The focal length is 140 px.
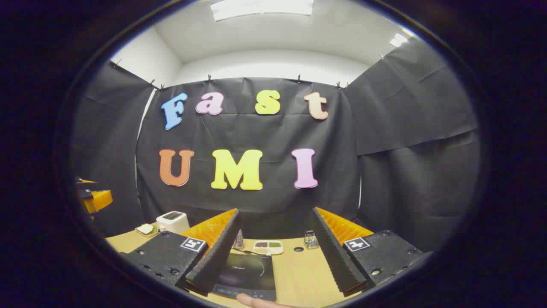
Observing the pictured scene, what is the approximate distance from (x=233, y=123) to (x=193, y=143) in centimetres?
36.2

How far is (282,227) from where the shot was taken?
863 millimetres

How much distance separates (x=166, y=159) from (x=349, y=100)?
165.9 cm

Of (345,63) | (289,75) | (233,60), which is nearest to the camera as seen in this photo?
(289,75)

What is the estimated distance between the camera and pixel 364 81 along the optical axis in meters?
0.748

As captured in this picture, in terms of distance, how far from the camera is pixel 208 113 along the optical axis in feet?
3.244

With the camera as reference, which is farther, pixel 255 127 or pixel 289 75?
pixel 289 75

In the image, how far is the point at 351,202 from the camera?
2.894ft

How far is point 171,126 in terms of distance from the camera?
2.980 ft

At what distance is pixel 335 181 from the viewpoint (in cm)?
93.3

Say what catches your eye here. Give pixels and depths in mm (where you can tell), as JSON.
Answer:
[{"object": "divided dish", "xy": [268, 247], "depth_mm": 622}, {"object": "cooktop", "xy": [248, 276]}]

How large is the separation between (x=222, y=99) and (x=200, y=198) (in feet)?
2.999

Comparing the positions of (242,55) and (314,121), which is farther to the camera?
(242,55)

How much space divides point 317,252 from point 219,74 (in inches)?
77.81

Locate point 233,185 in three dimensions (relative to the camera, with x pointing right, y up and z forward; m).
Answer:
(-0.285, -0.224, 0.907)

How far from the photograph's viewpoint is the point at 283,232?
2.807 ft

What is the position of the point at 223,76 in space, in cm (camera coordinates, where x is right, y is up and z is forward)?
(-55.5, 97.7, 117.4)

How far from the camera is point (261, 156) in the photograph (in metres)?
0.969
